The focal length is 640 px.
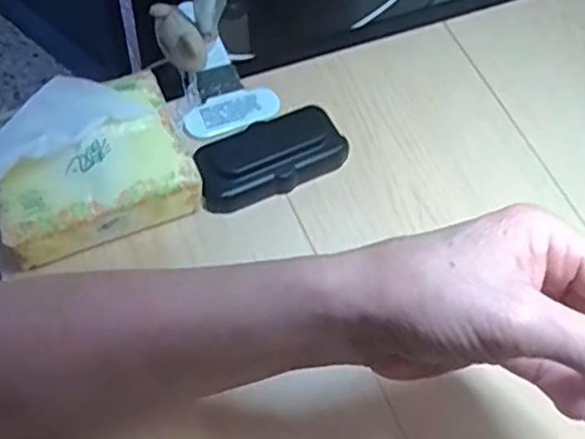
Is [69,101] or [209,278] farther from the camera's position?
[69,101]

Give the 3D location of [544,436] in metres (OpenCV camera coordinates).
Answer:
(0.158, 0.136, 0.404)

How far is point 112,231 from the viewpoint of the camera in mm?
405

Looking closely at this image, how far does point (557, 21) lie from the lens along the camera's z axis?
57.0cm

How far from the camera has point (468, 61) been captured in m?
0.532

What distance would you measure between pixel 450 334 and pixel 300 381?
0.156m

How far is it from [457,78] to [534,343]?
333 millimetres

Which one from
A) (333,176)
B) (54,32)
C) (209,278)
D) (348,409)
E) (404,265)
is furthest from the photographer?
(54,32)

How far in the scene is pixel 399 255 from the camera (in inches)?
10.08

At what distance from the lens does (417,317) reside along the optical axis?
0.805ft

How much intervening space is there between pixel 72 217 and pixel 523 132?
0.344 metres

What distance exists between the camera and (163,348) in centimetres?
27.1

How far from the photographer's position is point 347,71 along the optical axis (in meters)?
0.517

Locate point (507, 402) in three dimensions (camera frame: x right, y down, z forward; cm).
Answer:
(13.8, 11.7, 41.2)

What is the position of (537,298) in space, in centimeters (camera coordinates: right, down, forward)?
(9.1, 2.9, 23.9)

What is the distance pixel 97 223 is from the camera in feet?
1.260

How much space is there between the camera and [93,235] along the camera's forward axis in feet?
1.298

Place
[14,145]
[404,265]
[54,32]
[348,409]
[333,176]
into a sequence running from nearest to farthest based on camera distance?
[404,265], [14,145], [348,409], [333,176], [54,32]

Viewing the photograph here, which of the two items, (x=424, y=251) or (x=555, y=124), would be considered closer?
(x=424, y=251)

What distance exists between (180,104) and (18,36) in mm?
1225

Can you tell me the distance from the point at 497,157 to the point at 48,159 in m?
0.325

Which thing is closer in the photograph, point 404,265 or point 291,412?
point 404,265

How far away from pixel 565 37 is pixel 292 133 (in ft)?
0.910
